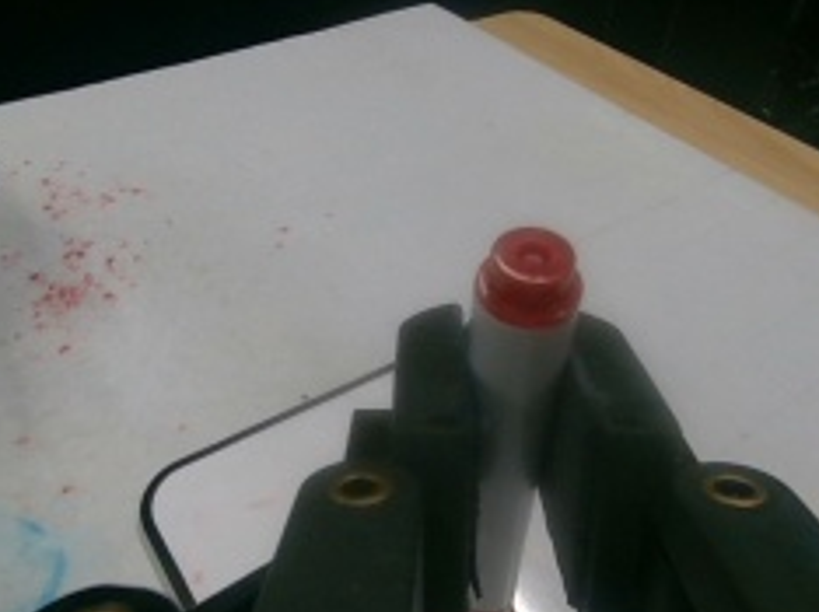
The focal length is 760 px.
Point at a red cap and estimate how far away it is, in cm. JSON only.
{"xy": [530, 288], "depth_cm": 8.3}
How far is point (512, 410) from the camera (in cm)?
9.3
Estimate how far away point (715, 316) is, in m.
0.323
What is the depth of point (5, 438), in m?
0.259
